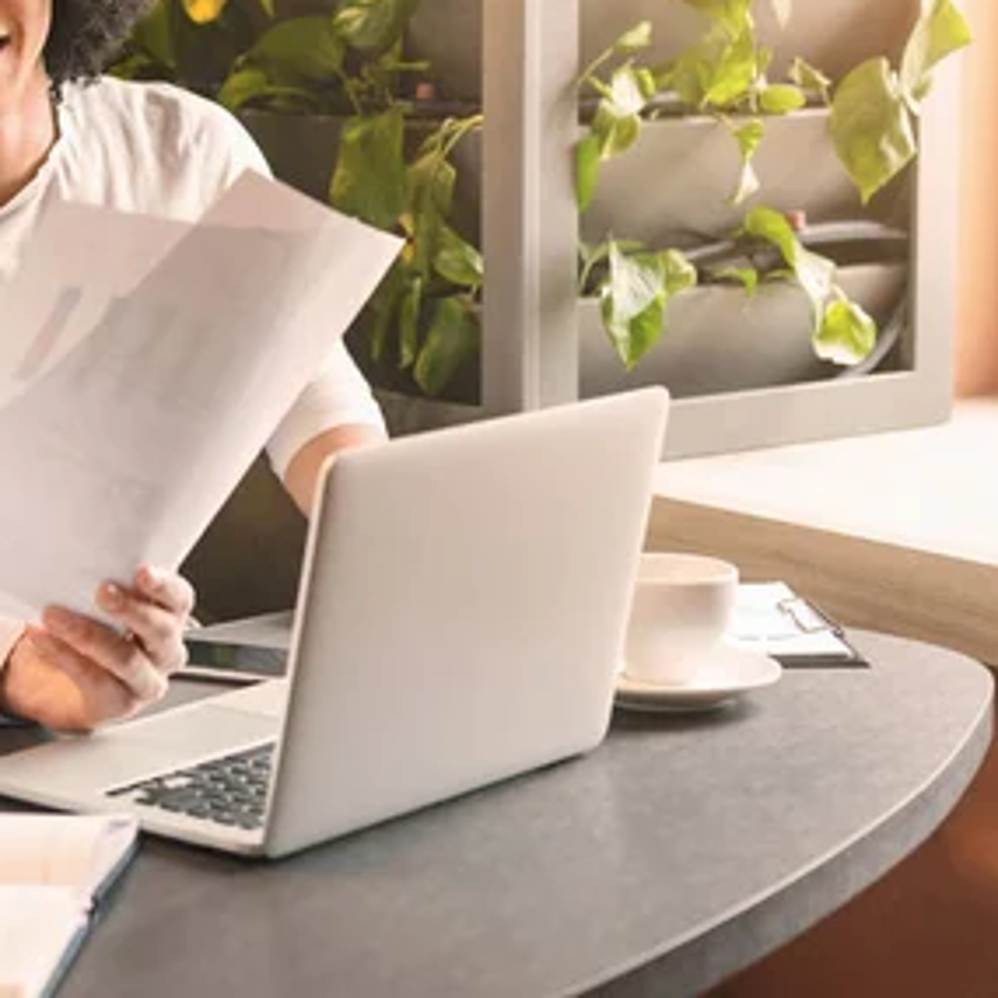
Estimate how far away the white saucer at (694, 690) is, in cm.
264.8
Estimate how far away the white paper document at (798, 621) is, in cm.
282.1
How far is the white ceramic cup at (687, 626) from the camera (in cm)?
265.8
